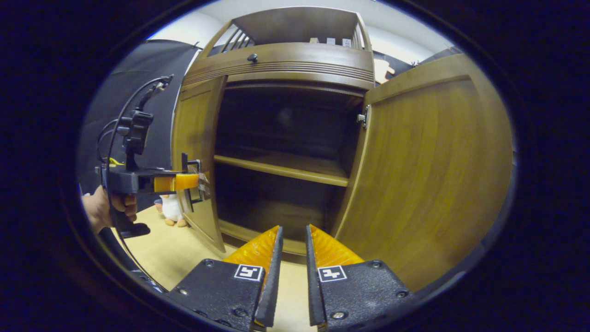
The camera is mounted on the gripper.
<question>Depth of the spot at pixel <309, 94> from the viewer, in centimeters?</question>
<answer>The spot at pixel <309, 94> sits 36cm from the camera.</answer>
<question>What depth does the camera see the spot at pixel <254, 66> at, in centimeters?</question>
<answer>The distance from the camera to the spot at pixel <254, 66> is 28cm.</answer>
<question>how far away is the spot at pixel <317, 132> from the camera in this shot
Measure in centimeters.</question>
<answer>The distance from the camera to the spot at pixel <317, 132> is 64cm.</answer>
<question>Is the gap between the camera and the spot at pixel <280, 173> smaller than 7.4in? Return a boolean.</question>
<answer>false</answer>
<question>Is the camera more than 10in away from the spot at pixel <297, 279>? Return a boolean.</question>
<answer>true</answer>
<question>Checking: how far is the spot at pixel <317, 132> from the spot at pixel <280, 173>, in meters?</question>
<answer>From the spot at pixel <317, 132> to the spot at pixel <280, 173> it is 0.37m.</answer>
